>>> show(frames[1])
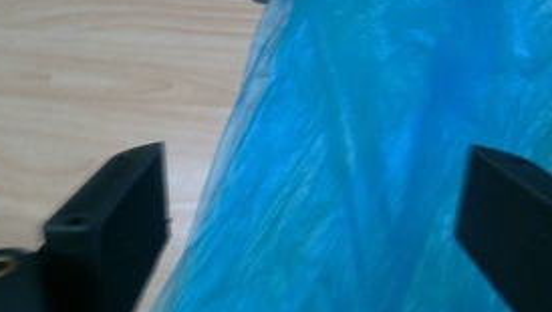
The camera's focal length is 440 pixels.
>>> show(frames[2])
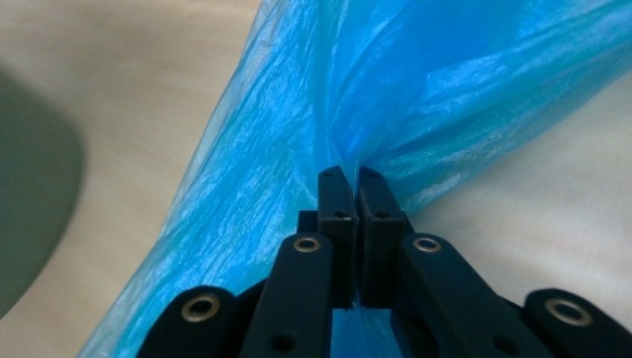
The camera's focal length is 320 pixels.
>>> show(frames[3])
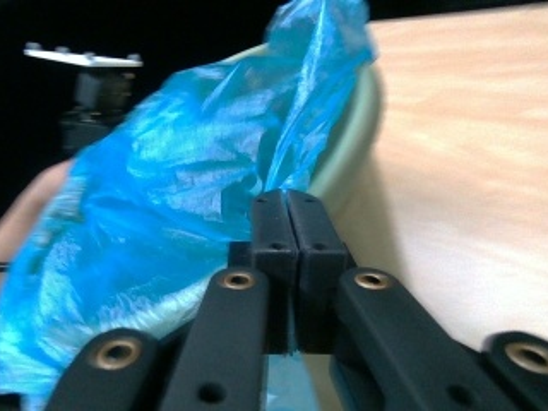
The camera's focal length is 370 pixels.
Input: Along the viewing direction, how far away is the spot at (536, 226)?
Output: 29.5 cm
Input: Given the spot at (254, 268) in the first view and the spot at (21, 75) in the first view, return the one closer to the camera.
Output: the spot at (254, 268) in the first view
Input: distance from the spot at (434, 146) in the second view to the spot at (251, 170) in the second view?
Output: 8.0 cm
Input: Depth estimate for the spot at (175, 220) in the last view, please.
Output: 18.5 cm
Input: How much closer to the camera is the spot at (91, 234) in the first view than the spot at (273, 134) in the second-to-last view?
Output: 9.0 cm
